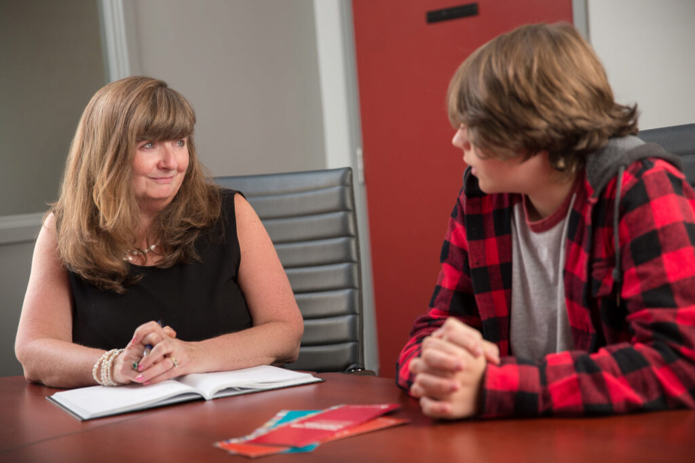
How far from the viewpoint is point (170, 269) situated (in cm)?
163

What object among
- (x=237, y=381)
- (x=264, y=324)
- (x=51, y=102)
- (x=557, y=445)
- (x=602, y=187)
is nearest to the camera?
(x=557, y=445)

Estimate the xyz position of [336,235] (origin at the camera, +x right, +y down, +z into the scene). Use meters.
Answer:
(-0.03, 0.01, 2.01)

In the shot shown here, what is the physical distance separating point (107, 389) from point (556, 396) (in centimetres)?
81

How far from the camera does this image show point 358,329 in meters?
1.97

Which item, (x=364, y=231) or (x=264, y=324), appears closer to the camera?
(x=264, y=324)

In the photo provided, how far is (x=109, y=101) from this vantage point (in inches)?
63.1

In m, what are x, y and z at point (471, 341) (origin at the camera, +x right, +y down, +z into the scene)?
(0.16, 0.14, 0.92)

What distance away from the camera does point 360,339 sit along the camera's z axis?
1.98 meters

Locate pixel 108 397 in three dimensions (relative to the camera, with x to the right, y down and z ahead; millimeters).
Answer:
(-416, 289, 1217)

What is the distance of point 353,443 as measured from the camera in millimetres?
887

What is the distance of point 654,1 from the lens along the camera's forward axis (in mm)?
2676

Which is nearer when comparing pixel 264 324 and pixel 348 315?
pixel 264 324

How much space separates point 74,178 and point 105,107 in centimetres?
21

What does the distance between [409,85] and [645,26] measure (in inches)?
42.6

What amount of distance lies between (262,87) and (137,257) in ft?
6.35

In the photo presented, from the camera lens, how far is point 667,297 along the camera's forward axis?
0.92 metres

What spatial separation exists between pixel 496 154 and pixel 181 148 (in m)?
0.86

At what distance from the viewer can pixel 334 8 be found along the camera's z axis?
3574mm

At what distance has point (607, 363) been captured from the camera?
2.99 ft

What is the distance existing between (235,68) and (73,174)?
5.62ft

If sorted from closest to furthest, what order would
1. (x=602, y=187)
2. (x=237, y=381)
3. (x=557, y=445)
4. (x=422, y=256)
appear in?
(x=557, y=445) → (x=602, y=187) → (x=237, y=381) → (x=422, y=256)
